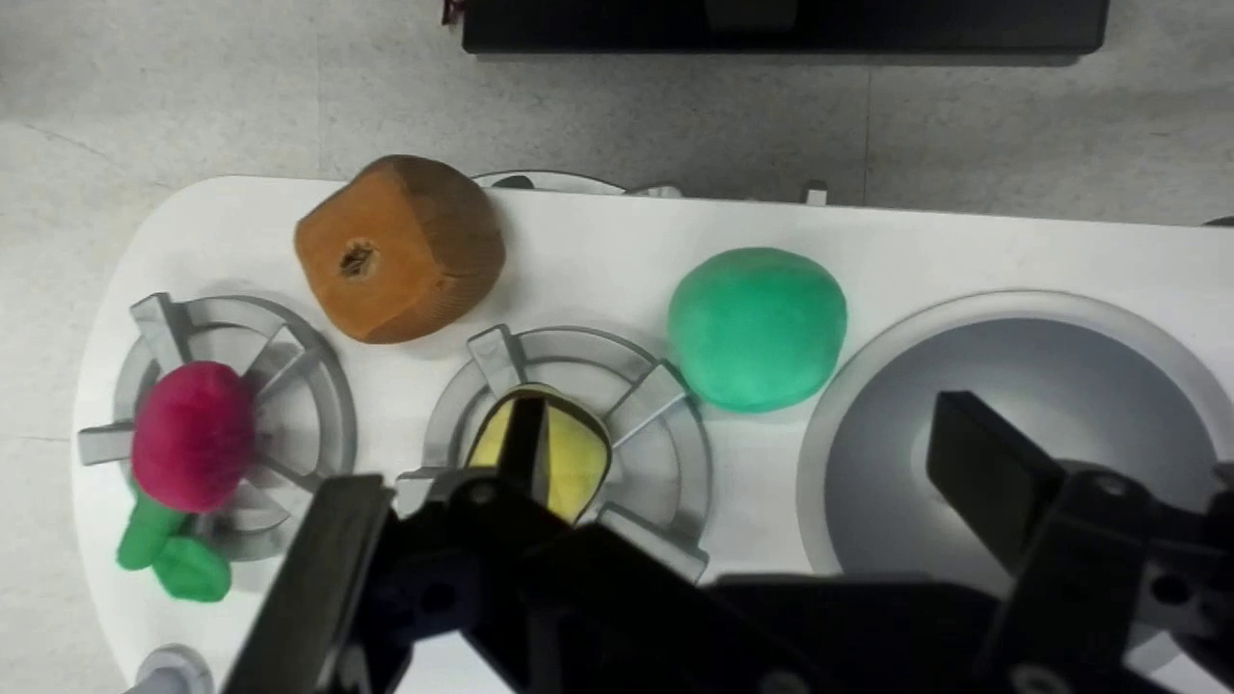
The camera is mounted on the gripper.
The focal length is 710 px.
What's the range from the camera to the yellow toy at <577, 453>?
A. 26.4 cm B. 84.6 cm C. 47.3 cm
A.
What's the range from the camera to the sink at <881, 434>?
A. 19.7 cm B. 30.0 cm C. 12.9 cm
B.
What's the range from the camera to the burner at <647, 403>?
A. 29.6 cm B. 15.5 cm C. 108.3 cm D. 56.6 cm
A.
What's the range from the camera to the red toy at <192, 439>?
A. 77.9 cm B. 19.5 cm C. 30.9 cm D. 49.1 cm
C.
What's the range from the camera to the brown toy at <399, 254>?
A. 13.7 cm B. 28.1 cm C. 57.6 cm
B.
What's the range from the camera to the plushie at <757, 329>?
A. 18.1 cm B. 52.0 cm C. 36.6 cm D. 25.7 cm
D.
